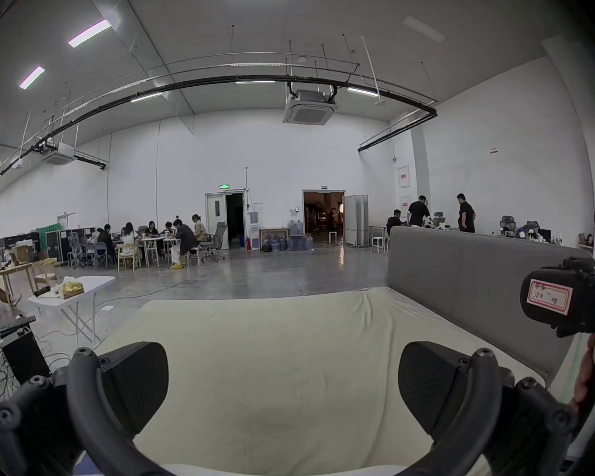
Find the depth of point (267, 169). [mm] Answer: Depth: 7152 mm.
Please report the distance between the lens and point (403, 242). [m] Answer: Approximately 1.416 m.
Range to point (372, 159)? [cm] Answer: I'd estimate 794.8 cm.
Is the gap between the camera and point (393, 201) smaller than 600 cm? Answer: No
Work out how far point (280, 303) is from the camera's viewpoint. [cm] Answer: It's roughly 138.6 cm from the lens.
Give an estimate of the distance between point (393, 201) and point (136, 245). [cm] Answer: Straight line: 953.6 cm.
